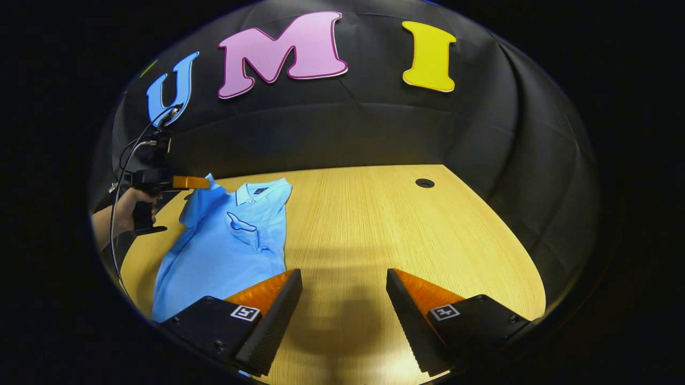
As far as I can tell, the spot at (x=323, y=216) is 33.6 cm from the camera.
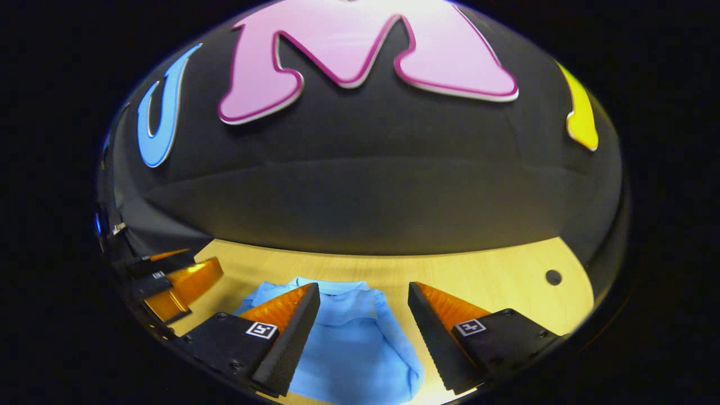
As far as I can tell, the spot at (x=300, y=86) is 13.5 cm from the camera.
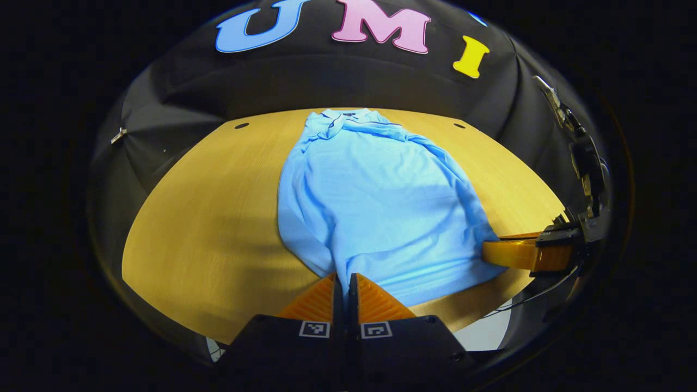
As far as I can tell, the spot at (x=227, y=289) is 12.3 cm from the camera.
